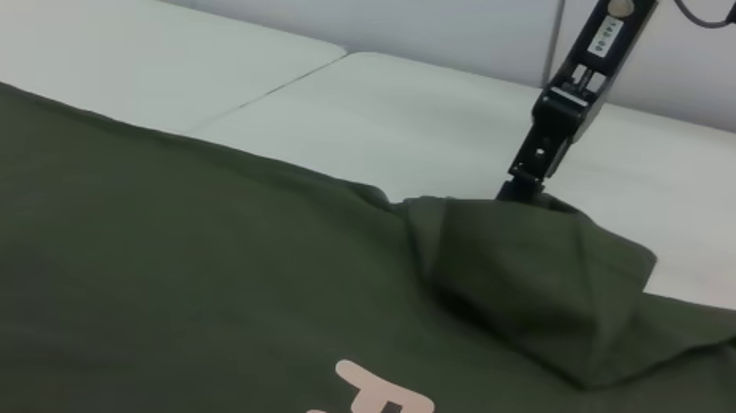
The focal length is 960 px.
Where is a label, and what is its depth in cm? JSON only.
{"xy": [611, 27], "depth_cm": 51.3}
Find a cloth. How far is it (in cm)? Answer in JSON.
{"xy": [7, 296], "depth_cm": 47.9}
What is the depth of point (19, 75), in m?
0.79
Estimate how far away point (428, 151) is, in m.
0.70
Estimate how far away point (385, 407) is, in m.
0.42
